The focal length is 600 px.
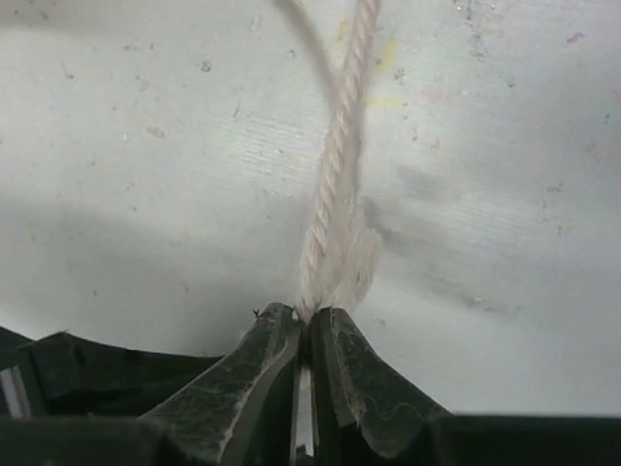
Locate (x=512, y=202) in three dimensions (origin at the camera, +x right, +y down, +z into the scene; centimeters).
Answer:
(8.4, -1.3, 24.8)

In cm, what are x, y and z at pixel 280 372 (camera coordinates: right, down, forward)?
(-0.5, 2.3, 10.0)

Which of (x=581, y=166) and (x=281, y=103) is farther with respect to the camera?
(x=281, y=103)

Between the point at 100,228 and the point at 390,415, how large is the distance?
0.290 m

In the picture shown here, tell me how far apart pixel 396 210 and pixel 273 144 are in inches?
2.56

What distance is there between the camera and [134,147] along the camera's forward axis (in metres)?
0.310

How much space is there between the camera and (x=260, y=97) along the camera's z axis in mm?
275

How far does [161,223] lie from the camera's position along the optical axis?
319 millimetres

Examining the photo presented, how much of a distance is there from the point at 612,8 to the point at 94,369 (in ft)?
0.747

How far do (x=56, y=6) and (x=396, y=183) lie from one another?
0.193 metres

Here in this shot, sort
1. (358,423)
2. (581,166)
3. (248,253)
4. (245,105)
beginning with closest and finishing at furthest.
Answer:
(358,423), (581,166), (245,105), (248,253)

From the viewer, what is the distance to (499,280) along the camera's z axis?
0.851 feet

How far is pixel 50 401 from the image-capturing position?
20.8cm

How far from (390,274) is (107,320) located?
17.9cm

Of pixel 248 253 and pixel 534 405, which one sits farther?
pixel 248 253

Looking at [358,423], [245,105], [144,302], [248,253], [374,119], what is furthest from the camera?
[144,302]

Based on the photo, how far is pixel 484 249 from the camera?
25.8 centimetres

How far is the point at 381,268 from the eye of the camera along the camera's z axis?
0.279 meters

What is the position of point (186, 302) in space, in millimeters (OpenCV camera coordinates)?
(-68, 38, 329)

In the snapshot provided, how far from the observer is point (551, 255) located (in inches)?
9.76

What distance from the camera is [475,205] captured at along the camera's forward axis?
254mm

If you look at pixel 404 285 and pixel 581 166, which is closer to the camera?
pixel 581 166

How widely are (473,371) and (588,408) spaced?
5.1 centimetres
